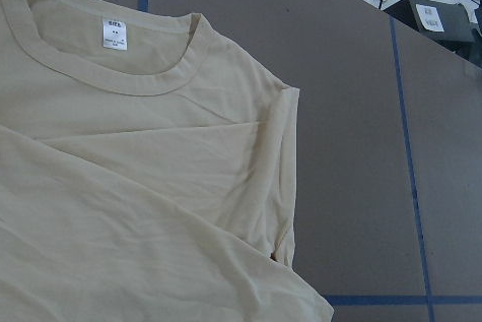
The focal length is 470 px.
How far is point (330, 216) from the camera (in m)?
0.499
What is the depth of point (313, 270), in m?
0.462
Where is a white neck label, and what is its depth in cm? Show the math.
Pixel: (115, 34)
Edges: (115, 20), (115, 49)
Size in the image = 49 − 20 = 29 px
Actual size ≈ 2.5 cm
Depth = focal length × actual size ÷ size in the image = 470 × 2.5 ÷ 29 = 40.5 cm
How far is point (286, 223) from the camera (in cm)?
44.5
